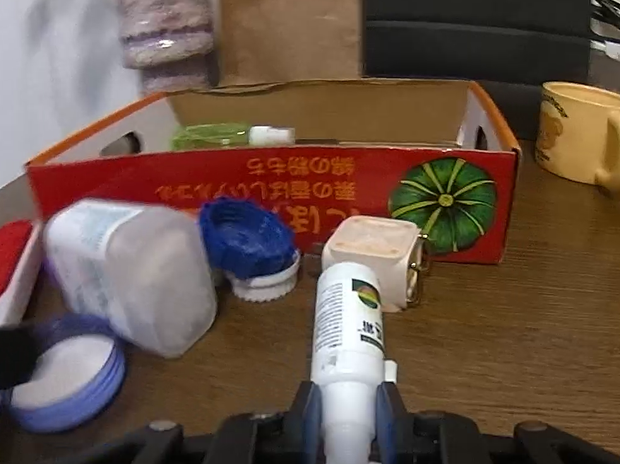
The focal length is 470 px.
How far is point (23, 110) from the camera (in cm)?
74.3
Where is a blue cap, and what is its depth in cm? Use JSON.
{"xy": [249, 241], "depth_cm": 23.6}
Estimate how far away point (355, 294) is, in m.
0.173
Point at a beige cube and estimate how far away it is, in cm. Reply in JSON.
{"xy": [373, 252], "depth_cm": 22.4}
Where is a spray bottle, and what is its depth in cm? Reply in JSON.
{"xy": [348, 333], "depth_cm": 15.5}
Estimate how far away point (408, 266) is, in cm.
22.1
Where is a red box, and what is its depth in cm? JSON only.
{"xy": [277, 192], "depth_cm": 26.1}
